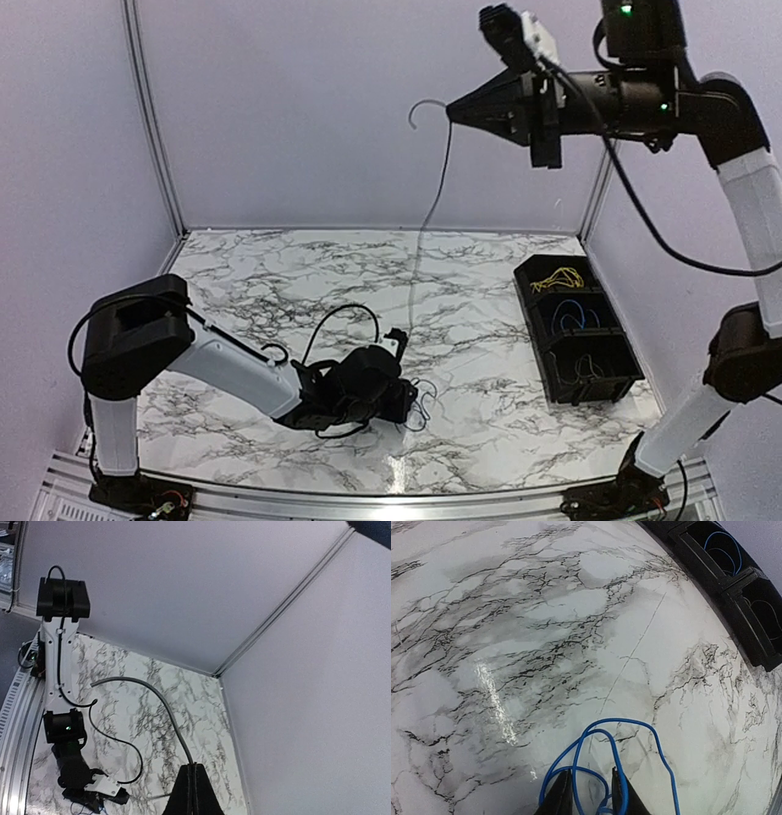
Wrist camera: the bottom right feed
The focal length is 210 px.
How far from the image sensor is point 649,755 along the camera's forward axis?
12.3 cm

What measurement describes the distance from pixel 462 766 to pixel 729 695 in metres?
0.233

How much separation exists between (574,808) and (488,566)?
179 mm

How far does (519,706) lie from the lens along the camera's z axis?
0.108m

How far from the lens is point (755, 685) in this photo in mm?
218

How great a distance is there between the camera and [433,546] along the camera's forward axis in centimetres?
12.6

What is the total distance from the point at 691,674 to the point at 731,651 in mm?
106

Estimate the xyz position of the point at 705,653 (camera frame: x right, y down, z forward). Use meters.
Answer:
(0.119, -0.019, 0.191)

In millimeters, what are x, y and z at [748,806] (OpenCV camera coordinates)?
(162, 137, 136)

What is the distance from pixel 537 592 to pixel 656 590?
0.128 metres

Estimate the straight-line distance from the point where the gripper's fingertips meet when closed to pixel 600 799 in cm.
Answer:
2.2

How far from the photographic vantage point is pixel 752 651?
0.722 feet

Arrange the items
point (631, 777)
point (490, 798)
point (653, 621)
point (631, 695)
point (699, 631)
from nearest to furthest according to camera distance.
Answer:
point (490, 798) → point (631, 777) → point (631, 695) → point (653, 621) → point (699, 631)

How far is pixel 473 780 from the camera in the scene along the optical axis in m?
0.083

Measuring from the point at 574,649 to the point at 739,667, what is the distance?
0.213 metres

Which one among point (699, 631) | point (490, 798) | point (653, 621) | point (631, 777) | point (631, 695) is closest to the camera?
point (490, 798)

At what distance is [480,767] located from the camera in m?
0.087

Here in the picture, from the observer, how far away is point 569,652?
133 mm

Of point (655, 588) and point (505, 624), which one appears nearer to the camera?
point (505, 624)

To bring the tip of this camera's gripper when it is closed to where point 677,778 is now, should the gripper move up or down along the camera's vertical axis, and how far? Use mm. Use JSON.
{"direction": "down", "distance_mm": 22}

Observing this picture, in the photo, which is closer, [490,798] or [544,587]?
[490,798]

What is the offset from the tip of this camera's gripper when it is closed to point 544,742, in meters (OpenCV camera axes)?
(-0.026, -0.016, 0.012)

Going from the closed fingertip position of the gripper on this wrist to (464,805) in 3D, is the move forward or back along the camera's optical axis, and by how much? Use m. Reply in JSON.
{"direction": "back", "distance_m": 0.018}

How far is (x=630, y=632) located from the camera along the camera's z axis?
0.160m

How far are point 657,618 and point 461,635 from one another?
16.2 centimetres

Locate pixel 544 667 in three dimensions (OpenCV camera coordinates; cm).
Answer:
(-2.8, -0.3, 12.3)

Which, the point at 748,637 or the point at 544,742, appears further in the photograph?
the point at 748,637
